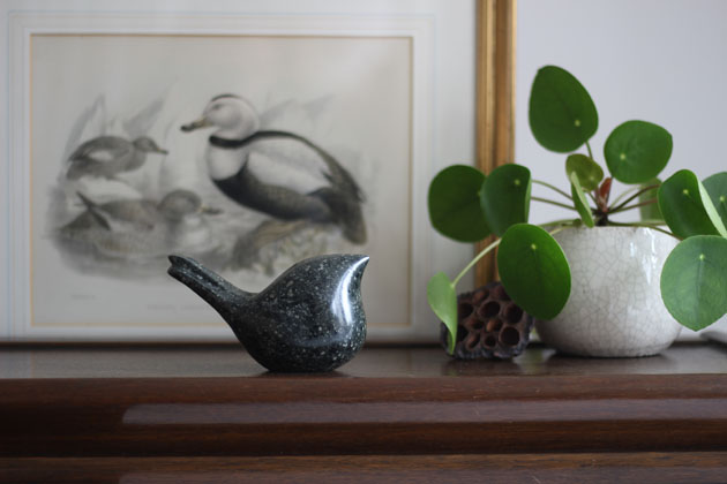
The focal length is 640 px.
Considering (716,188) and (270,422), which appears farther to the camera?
(716,188)

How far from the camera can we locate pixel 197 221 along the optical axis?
2.50 feet

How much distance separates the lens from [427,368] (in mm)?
586

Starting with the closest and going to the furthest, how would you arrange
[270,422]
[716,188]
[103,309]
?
[270,422]
[716,188]
[103,309]

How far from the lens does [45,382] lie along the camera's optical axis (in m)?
0.50

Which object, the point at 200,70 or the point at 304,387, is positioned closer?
the point at 304,387

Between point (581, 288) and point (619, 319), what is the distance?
0.15 feet

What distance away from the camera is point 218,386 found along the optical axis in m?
0.49

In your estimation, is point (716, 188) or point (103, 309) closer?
point (716, 188)

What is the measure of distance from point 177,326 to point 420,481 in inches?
14.9

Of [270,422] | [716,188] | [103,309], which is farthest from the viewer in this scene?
[103,309]

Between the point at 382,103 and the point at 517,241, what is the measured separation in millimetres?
291

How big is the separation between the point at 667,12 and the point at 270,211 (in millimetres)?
540

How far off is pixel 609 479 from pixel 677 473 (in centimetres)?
6

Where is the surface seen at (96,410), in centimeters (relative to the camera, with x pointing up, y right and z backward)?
(-13, -20, -49)

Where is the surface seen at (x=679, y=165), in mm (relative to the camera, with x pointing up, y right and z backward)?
(94, 386, -787)

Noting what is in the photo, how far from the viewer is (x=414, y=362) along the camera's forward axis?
0.63 meters

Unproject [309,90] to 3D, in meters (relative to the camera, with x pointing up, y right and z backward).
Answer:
(0.18, -0.06, -0.77)

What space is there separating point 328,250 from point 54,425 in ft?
1.18

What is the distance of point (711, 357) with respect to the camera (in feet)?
2.18

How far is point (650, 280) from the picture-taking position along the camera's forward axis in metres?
0.61

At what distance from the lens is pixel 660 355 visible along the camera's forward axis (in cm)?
67

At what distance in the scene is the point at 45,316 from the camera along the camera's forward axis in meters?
0.75
